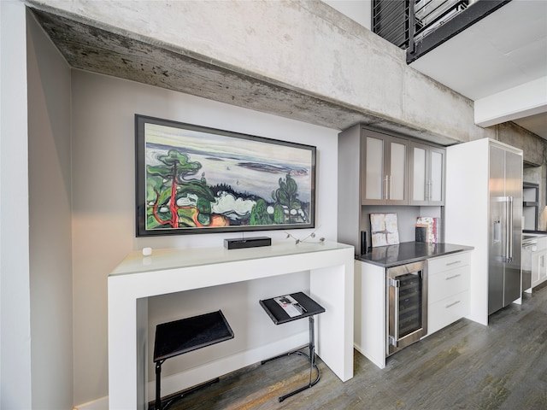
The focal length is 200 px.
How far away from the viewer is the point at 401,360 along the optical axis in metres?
1.94

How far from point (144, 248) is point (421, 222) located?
3432mm

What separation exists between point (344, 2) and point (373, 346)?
3.44m

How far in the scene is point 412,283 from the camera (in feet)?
6.84

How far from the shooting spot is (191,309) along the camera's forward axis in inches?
63.7

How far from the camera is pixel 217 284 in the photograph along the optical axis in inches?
47.8

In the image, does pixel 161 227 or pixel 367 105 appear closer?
pixel 161 227

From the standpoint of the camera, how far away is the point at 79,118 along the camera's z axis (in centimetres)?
134

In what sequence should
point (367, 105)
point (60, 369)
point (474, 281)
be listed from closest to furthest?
point (60, 369)
point (367, 105)
point (474, 281)

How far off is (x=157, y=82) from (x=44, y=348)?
1697 millimetres

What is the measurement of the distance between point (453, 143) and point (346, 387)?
3.12 metres

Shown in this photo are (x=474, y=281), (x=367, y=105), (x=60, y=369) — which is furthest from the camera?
(x=474, y=281)

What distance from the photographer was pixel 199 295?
64.9 inches

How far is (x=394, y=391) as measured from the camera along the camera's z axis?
1.61 m

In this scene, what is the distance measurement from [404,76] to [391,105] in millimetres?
426

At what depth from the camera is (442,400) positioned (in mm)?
1533

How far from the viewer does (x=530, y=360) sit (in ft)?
6.28

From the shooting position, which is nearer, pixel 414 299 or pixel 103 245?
pixel 103 245

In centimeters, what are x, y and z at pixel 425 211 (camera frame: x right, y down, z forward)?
(229, 10, 307)

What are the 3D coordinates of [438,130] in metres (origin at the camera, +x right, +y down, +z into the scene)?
(1.91, -0.86, 2.35)

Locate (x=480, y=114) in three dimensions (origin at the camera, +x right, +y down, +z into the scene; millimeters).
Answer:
(2772, -1206, 2723)

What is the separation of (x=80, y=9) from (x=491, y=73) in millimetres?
3564
